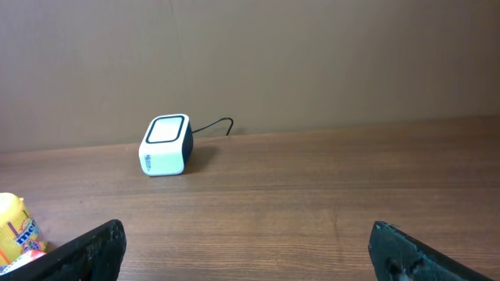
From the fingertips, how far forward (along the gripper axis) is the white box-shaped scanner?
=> Approximately 364 mm
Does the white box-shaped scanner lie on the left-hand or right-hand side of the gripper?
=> Left
